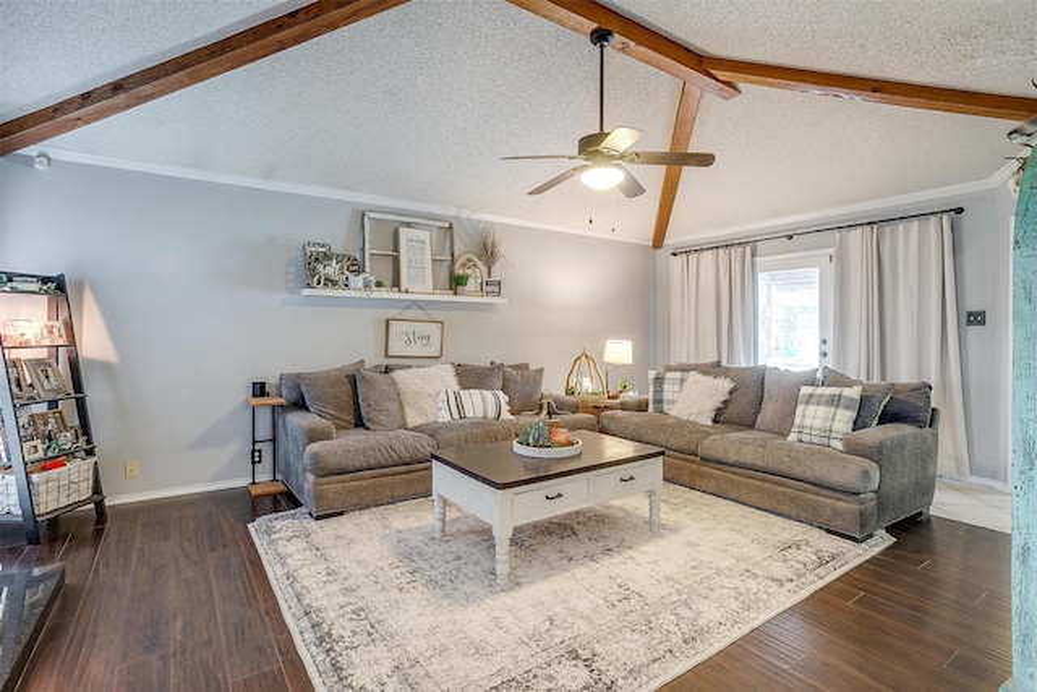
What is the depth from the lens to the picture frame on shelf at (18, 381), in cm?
309.4
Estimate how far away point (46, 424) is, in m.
3.319
